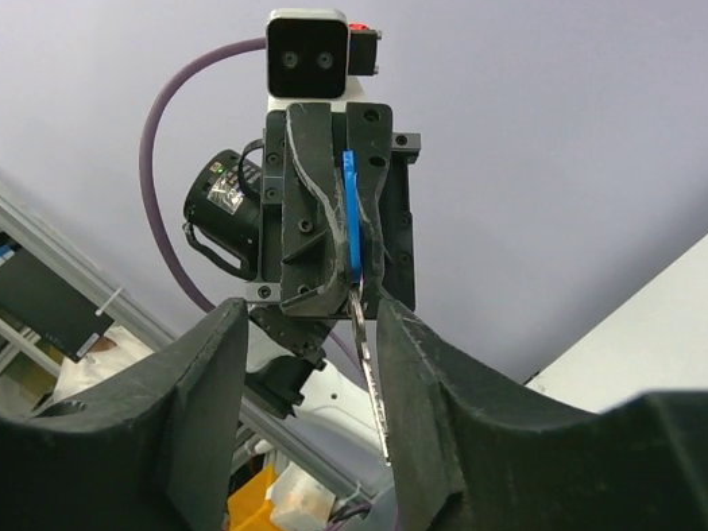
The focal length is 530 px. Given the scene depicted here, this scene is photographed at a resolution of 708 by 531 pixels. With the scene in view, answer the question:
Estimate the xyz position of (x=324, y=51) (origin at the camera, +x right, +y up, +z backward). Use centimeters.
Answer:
(-1.5, 11.1, -26.9)

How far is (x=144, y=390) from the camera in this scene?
80 millimetres

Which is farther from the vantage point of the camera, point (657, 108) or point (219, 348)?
point (657, 108)

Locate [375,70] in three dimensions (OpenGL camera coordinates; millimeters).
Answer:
(12, 109, -294)

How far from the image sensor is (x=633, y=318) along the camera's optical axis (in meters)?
0.750

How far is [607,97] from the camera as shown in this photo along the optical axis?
731 mm

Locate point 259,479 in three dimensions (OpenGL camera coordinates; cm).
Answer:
(-18.5, -41.6, -103.9)

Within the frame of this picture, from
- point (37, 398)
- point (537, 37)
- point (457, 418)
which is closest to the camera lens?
point (457, 418)

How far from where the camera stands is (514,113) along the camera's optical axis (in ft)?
2.394

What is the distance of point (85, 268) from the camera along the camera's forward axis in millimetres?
731

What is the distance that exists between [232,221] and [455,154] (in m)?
0.489

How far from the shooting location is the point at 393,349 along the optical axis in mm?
107

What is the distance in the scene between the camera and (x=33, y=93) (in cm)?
67.2

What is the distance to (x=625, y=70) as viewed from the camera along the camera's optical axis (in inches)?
28.36

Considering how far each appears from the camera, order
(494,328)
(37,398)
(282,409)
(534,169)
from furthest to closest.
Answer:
(37,398) → (494,328) → (534,169) → (282,409)

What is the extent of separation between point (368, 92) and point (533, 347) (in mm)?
467

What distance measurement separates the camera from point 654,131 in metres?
0.750

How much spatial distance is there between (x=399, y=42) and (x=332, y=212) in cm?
57.7

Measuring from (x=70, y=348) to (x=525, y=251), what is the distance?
745 millimetres

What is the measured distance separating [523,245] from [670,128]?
254 millimetres

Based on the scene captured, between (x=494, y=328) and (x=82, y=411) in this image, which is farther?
(x=494, y=328)

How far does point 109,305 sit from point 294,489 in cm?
44.9
